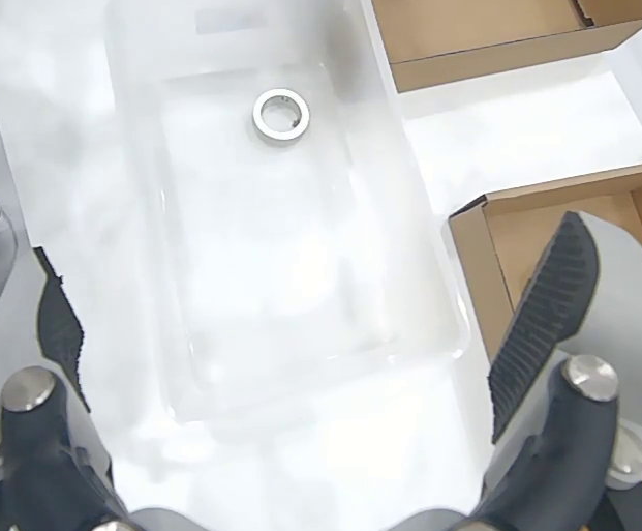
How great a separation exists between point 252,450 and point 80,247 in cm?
20.4

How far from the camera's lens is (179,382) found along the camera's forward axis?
1.280ft

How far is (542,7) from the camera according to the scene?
501 mm

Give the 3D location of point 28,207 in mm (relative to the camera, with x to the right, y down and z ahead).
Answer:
(-231, -42, 386)

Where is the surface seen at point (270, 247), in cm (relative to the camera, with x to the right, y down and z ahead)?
(-4.4, -1.1, 41.7)

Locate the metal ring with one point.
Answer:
[279,113]

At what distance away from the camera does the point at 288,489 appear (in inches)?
15.65

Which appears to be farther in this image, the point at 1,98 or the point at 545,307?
the point at 1,98

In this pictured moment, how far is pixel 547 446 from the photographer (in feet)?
0.24

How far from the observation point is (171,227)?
404mm

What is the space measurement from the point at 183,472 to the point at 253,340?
104 millimetres

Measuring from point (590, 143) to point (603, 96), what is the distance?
0.197 feet

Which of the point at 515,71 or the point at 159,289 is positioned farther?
the point at 515,71

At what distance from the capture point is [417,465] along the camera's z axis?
1.368ft

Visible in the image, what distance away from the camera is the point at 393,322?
16.86 inches

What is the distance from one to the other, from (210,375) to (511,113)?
36.7 centimetres

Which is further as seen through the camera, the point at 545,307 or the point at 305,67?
the point at 305,67

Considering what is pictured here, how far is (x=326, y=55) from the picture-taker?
1.434ft
